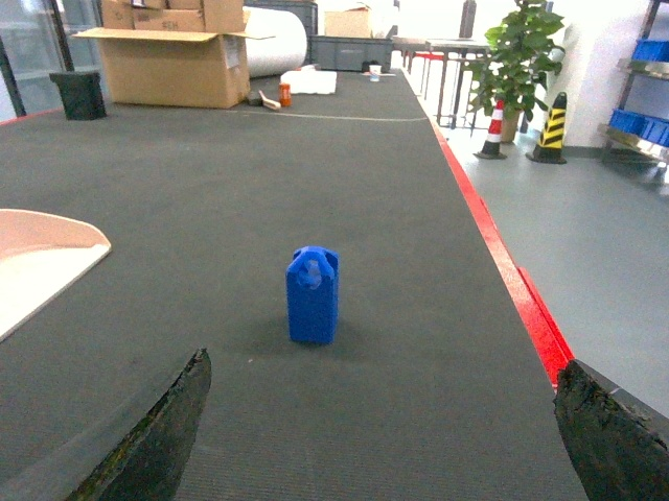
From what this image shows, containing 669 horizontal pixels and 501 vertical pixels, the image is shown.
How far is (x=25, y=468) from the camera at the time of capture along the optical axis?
11.90 inches

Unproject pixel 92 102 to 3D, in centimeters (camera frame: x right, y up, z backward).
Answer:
(-78.3, 49.1, -130.6)

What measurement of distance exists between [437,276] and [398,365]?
0.185 metres

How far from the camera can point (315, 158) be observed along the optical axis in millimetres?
1018

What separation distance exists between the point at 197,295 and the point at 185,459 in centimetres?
42.9

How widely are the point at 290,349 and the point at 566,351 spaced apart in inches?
10.92

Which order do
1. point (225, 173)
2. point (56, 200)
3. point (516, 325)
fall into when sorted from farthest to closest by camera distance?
point (225, 173)
point (56, 200)
point (516, 325)

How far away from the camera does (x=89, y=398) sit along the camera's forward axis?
0.357 m

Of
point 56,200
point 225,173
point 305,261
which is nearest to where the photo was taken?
point 305,261

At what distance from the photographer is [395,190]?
0.842 m

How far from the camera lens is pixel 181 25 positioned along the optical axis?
1407 millimetres

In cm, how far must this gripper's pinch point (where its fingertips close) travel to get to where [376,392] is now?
28.6

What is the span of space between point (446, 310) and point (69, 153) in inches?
38.39

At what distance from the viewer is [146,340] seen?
422 millimetres

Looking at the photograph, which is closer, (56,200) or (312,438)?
(312,438)

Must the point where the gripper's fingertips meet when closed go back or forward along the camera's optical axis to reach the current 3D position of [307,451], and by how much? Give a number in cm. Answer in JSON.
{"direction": "forward", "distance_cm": 21.7}

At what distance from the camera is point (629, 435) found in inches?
2.93

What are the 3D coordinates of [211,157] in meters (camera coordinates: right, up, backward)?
(-0.312, 0.244, -1.001)

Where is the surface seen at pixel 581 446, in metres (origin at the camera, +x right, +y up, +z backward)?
(0.049, -0.039, -0.085)

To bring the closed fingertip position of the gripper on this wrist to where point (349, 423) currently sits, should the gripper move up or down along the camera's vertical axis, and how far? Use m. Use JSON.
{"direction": "down", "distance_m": 0.112}

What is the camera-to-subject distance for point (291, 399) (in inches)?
14.21

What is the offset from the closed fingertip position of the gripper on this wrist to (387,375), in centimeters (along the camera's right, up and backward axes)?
(3.3, -8.5, -28.7)

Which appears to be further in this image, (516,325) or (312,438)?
(516,325)

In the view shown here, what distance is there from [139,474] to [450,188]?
2.795 ft

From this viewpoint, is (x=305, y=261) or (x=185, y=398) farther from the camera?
(x=305, y=261)

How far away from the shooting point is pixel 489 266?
0.579 m

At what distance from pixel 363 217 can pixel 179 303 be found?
349 millimetres
